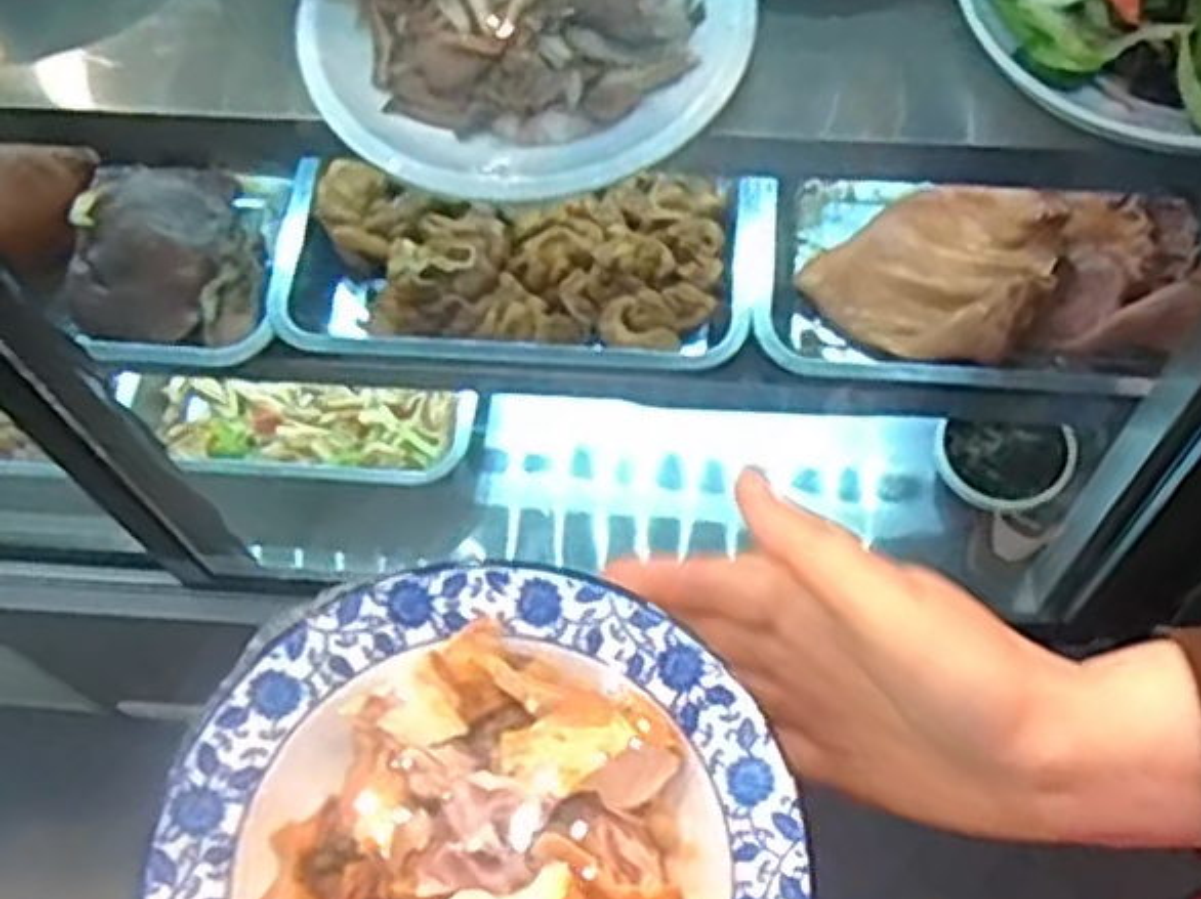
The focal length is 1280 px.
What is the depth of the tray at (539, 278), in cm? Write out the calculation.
Endpoints: (276, 256), (737, 275)
True span ~ 29.9 cm
Span in the image = sqrt((737 - 276)**2 + (275 - 256)**2) = 461 px
Depth = focal length * true span / span in the image = 1280 * 29.9 / 461 = 83.0 cm
